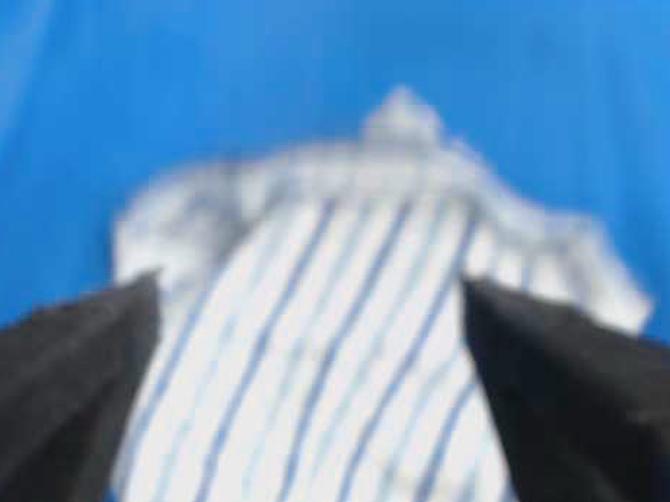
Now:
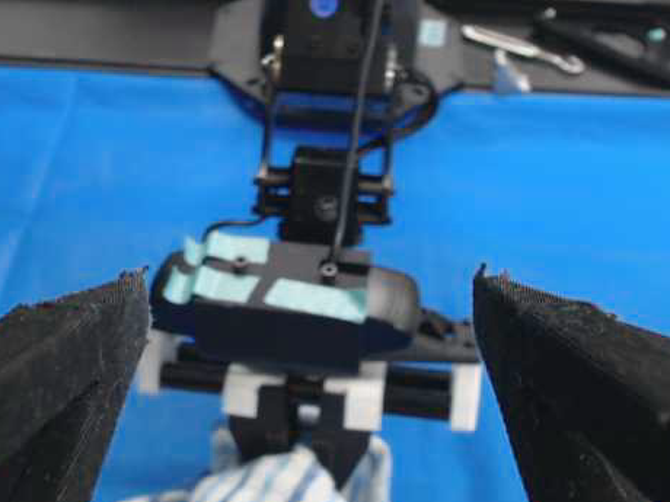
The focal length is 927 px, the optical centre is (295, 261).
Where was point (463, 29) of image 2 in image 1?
out of view
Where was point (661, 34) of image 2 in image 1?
out of view
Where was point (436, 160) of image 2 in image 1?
out of view
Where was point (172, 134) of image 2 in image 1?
out of view
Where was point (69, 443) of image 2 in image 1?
on the gripper
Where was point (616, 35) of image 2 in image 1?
out of view
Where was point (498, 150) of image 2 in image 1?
out of view
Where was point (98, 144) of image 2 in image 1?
out of view
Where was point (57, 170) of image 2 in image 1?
out of view
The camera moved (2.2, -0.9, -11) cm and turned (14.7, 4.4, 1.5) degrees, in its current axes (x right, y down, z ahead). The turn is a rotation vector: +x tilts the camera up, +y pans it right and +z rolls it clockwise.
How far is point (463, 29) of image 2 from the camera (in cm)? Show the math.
Same point in image 1: out of view, so can't triangulate
Estimated depth ≈ 84.5 cm
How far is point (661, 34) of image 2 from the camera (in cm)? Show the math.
Same point in image 1: out of view, so can't triangulate
Estimated depth ≈ 85.7 cm
